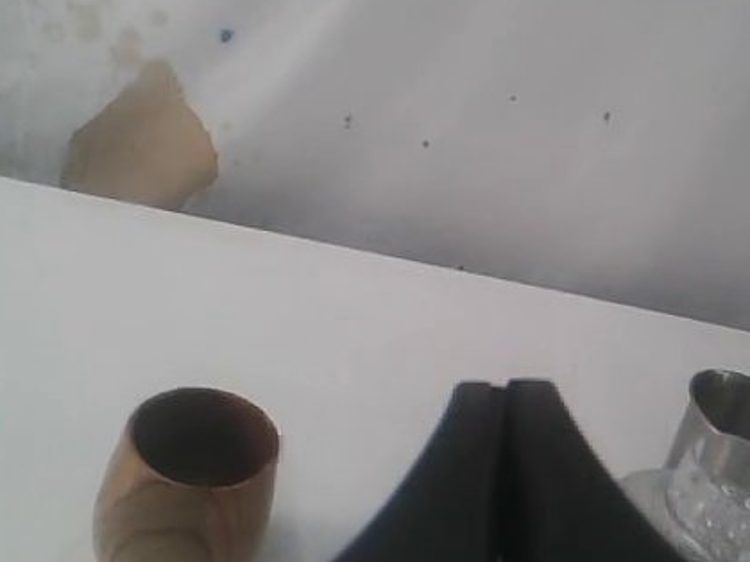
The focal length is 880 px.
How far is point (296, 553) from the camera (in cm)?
45.0
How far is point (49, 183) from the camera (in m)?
0.730
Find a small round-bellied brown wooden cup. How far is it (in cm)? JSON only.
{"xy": [185, 494], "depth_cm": 36.4}
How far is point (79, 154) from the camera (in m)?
0.724
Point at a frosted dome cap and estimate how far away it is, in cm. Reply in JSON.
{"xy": [732, 509], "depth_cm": 45.5}
